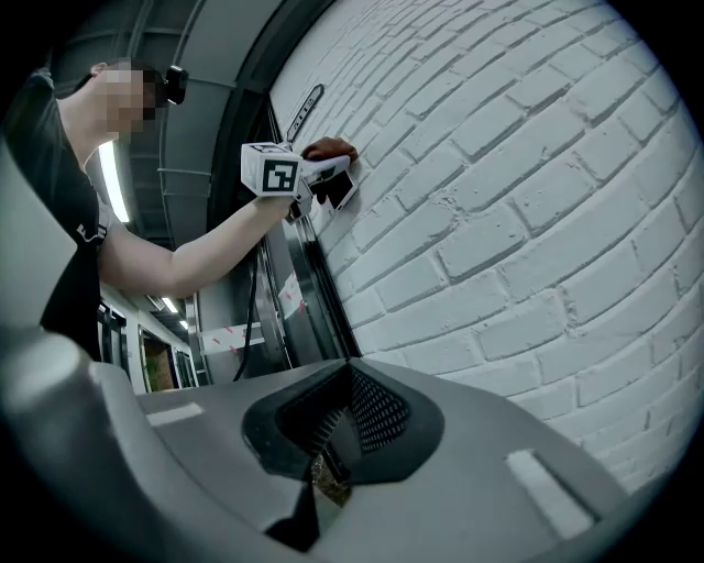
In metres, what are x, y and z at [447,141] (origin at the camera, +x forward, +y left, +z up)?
(0.194, -0.146, 0.214)

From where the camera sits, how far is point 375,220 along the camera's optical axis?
0.305m

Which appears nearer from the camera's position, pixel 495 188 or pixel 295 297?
pixel 495 188

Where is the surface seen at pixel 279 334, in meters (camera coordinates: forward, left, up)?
(1.081, 0.513, -0.393)

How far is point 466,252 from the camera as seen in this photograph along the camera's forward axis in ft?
0.659

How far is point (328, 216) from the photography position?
40.6 cm

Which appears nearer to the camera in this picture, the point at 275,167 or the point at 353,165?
the point at 275,167

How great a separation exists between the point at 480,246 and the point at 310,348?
0.935 m

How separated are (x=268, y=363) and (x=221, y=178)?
7.653 feet

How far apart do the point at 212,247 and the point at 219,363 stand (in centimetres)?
174.1

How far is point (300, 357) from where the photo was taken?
3.340 feet

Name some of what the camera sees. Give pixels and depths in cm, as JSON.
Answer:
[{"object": "cloth", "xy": [328, 146], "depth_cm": 26.3}]

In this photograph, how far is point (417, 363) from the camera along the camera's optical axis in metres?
0.261

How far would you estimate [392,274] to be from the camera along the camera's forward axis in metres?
0.289

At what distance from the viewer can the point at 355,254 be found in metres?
0.347

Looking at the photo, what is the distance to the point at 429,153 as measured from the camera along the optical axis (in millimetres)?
217

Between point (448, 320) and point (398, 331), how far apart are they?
92mm

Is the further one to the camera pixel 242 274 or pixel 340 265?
pixel 242 274
